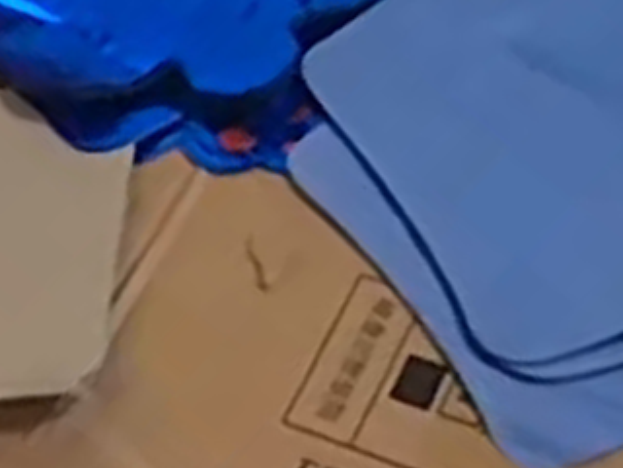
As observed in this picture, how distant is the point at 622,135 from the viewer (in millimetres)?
597

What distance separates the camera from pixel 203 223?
58.7 cm

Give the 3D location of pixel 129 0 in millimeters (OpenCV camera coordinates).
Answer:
(-74, -95, 647)

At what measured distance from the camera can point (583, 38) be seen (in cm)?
61.0

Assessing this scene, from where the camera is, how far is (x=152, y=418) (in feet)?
1.78

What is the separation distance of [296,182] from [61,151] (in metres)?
0.09

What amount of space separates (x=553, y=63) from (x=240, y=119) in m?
0.12

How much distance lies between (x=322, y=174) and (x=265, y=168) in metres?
0.02

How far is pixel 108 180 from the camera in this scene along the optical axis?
60.1 cm

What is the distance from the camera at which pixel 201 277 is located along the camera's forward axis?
575mm

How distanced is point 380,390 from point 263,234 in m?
0.08

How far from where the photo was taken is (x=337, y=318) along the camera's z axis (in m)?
0.56

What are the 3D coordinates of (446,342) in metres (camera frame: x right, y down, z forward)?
(0.048, 0.038, 0.549)

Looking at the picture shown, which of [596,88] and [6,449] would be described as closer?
[6,449]

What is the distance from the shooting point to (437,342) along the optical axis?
550 millimetres

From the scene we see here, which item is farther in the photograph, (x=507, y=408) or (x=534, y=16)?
(x=534, y=16)

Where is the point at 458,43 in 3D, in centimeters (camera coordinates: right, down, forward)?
(5.9, -7.6, 61.9)

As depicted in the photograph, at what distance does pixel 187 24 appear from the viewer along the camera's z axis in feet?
2.08

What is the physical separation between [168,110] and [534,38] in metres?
0.15

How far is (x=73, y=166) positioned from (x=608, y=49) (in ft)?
0.70

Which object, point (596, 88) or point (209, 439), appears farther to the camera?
point (596, 88)
